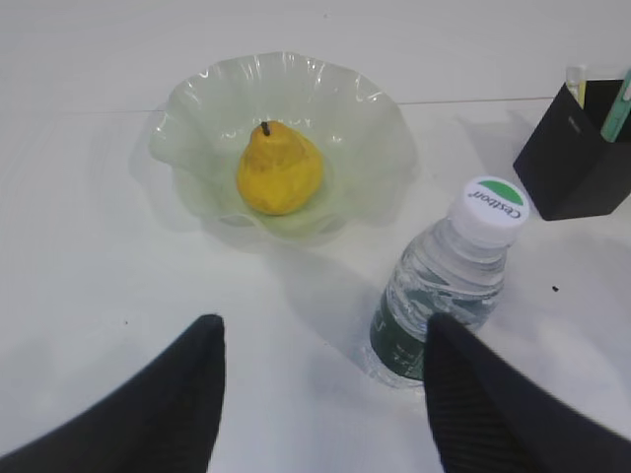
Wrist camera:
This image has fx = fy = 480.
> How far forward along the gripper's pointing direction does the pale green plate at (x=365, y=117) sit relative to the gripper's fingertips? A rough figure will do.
36 cm forward.
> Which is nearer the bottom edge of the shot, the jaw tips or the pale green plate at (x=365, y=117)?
The jaw tips are nearer the bottom of the shot than the pale green plate at (x=365, y=117).
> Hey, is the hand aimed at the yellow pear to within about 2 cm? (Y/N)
N.
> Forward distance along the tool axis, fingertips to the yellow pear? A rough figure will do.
About 26 cm.
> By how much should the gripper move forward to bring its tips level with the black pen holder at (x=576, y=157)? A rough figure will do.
It's 30 cm.
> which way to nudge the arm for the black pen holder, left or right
Right, that's it.
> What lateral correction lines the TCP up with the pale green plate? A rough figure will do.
Around 4 cm to the right.
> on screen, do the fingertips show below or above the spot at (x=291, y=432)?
In the picture, the fingertips are above the spot at (x=291, y=432).
